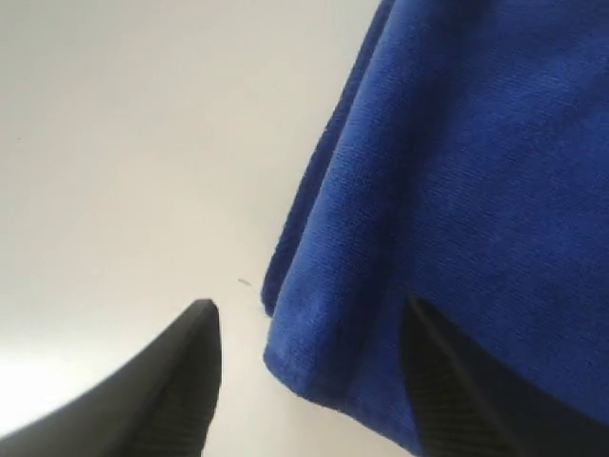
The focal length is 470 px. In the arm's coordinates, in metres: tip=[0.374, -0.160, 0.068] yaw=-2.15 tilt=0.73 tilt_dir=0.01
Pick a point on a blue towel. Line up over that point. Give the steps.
Blue towel: pixel (453, 190)
Going straight down, the gripper lands at: (351, 329)
Gap right in the picture ≈ 0.032 m
Gap up in the picture ≈ 0.044 m
Picture right, in the arm's axes = (cos(yaw), sin(yaw)) = (cos(-2.15), sin(-2.15)) = (-0.547, -0.837)
Picture up, in the arm's axes = (-sin(yaw), cos(yaw)) = (0.837, -0.547)
Move = gap right × picture right + gap up × picture up = 0.032 × (-0.547, -0.837) + 0.044 × (0.837, -0.547) = (0.019, -0.051) m
Goal = tip + move = (0.374, -0.160) + (0.019, -0.051) = (0.393, -0.211) m
Length of the move = √(0.019² + (-0.051)²) = 0.054 m
Lined up already (within 0.02 m)? 0.054 ≥ 0.02, so no
